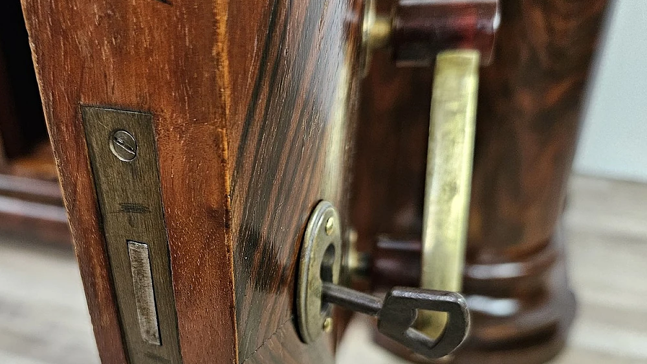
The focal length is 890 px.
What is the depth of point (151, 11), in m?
0.163
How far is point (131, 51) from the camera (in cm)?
16.7
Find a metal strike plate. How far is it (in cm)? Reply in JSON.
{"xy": [138, 257], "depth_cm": 19.0}
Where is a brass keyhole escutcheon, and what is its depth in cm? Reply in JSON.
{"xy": [318, 269], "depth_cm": 22.5}
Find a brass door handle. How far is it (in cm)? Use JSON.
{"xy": [451, 118], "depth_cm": 24.8}
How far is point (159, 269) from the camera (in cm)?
19.0
